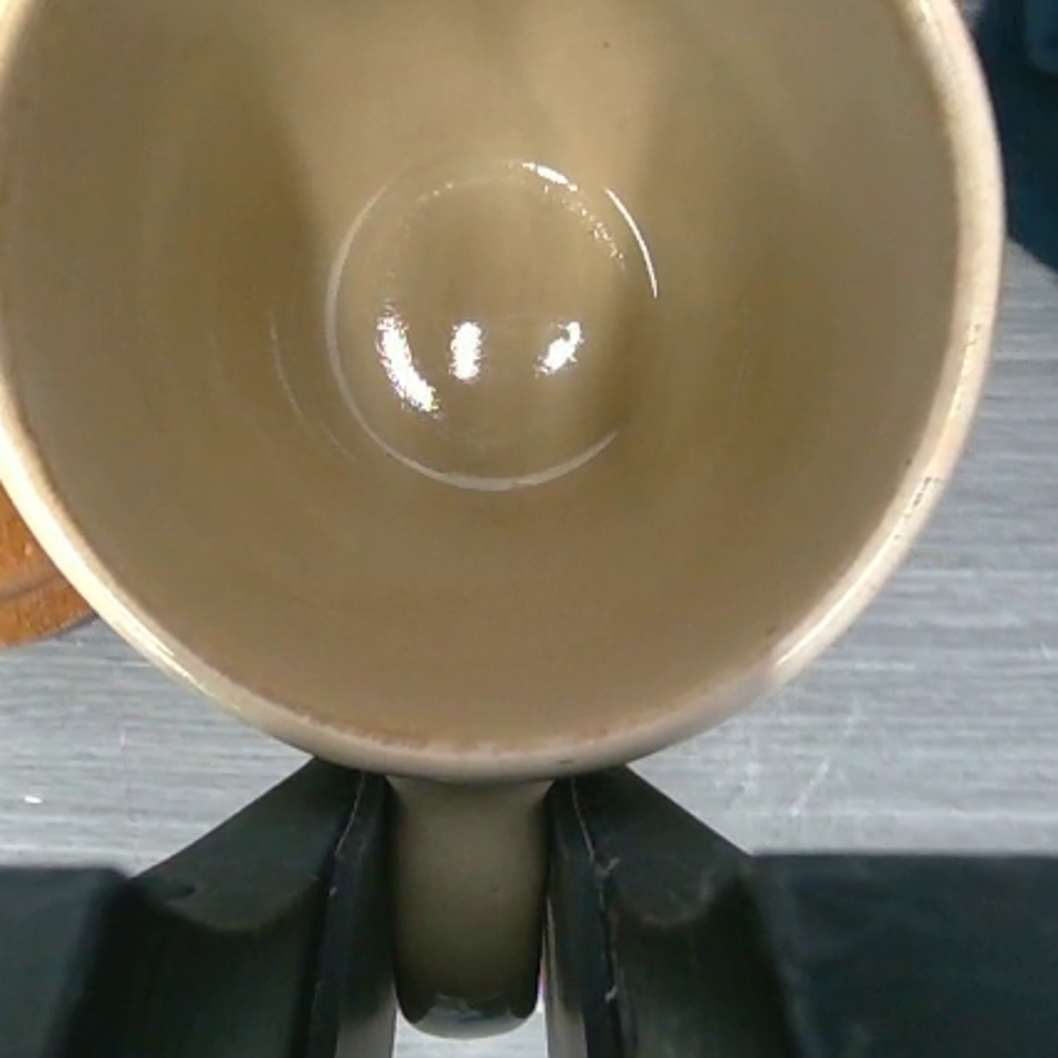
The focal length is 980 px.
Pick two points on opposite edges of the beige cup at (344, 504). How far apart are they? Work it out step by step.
Physical span: about 7.7 cm
Opposite edges: (18, 504), (932, 504)
Span in pixels = 932 - 18 = 914 px
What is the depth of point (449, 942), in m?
0.104
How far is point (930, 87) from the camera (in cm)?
8.0
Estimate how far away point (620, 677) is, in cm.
9.5
